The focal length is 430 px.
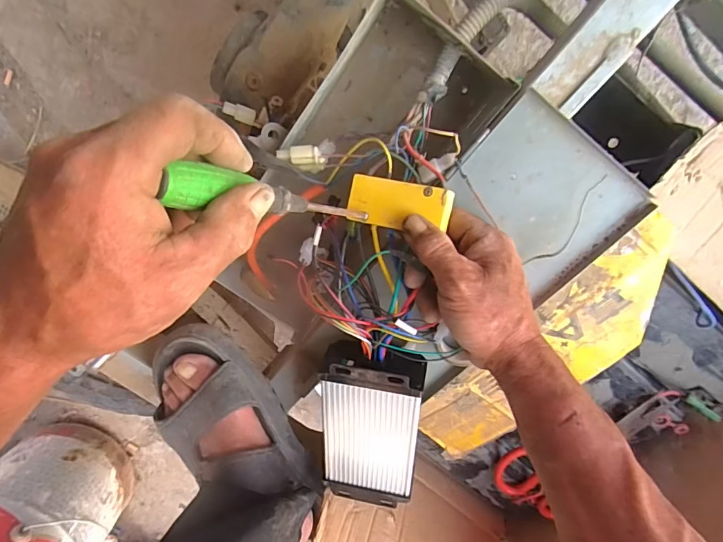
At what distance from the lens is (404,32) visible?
0.391 metres

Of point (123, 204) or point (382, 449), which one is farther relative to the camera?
point (382, 449)

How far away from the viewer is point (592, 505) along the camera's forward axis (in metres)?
0.255

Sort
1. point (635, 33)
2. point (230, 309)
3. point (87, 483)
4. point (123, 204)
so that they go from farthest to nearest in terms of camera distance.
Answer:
point (87, 483), point (230, 309), point (635, 33), point (123, 204)

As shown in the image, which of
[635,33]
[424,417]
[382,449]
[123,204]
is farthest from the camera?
[424,417]

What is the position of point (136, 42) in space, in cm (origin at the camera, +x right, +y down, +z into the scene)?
(-45.5, -46.1, 87.4)

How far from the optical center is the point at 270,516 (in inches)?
13.84

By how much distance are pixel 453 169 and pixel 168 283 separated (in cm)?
24.1

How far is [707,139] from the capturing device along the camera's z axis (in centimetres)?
32.8

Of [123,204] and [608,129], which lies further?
[608,129]

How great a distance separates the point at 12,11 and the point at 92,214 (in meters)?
1.088

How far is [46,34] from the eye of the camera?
0.892m

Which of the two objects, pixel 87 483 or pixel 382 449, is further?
pixel 87 483

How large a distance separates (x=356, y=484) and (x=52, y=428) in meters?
0.901

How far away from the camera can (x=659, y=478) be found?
0.449 m

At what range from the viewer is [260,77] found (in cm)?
50.9

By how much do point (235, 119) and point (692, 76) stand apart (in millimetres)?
506

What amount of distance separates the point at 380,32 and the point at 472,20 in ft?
0.305

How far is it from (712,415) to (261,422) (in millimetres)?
443

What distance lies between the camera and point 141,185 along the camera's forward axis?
0.170 metres

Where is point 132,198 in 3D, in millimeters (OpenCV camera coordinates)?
(-89, -28, 169)

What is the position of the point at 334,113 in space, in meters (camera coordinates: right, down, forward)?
(-0.026, -0.155, 0.427)

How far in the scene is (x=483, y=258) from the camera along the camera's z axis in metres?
0.304
